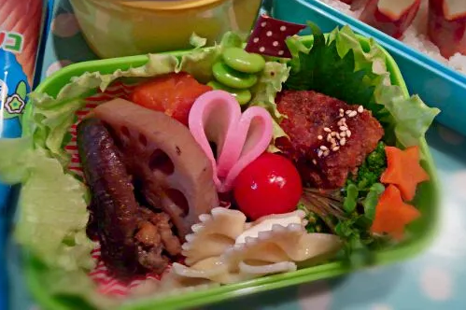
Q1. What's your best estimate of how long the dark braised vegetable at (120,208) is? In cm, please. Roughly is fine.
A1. 6

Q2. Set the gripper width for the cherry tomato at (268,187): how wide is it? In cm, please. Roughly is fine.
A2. 3

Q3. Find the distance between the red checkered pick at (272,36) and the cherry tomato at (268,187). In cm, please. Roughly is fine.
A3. 6

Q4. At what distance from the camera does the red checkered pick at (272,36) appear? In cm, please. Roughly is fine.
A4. 36

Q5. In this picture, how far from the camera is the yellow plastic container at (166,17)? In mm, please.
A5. 339

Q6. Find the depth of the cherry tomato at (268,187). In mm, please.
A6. 332

